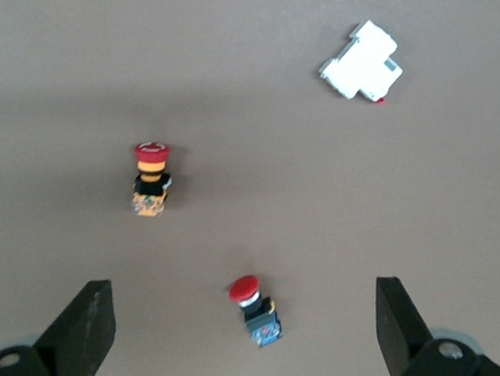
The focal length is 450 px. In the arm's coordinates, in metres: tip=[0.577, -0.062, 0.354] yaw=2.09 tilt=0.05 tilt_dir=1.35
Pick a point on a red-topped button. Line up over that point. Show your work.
Red-topped button: at (244, 288)
Spot straight below the gripper: (251, 130)
Offset right in the picture: about -0.012 m
Offset up in the picture: about -0.184 m
Picture right, in the arm's axes = (cos(yaw), sin(yaw)) = (cos(2.09), sin(2.09)) = (-0.496, 0.868)
Picture up, in the arm's axes = (-sin(yaw), cos(yaw)) = (-0.868, -0.496)
Move = offset right * picture right + offset up * picture up = -0.012 * (-0.496, 0.868) + (-0.184) * (-0.868, -0.496) = (0.166, 0.081) m
New position = tip + move = (0.577, -0.062) + (0.166, 0.081) = (0.743, 0.019) m
Length of the move = sqrt(0.166^2 + 0.081^2) = 0.185 m
Lined up to begin with (within 0.02 m)? 0.185 >= 0.02, so no
